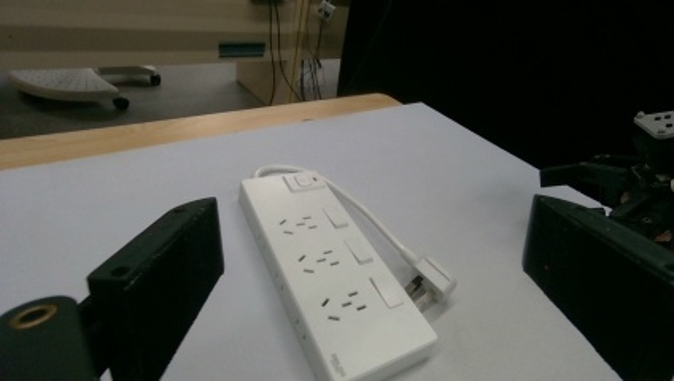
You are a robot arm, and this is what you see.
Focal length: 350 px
measured depth of the spot at [296, 223] (mm): 310
depth of the spot at [450, 191] (mm): 449
the spot at [277, 89] camera depth (mm): 1740
